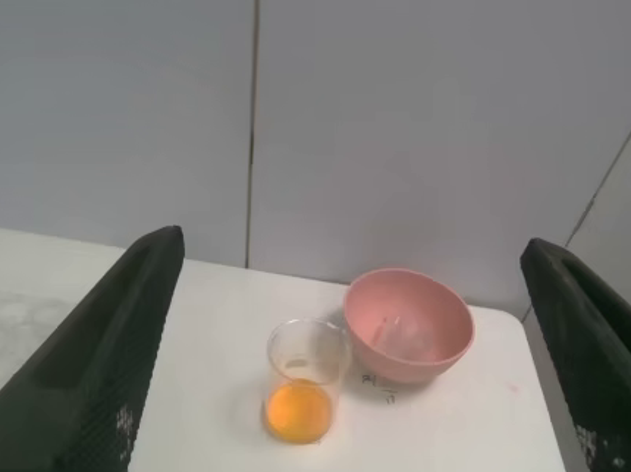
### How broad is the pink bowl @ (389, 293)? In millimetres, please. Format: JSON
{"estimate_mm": 140}

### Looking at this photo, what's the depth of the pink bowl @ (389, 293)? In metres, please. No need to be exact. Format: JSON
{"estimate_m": 0.60}

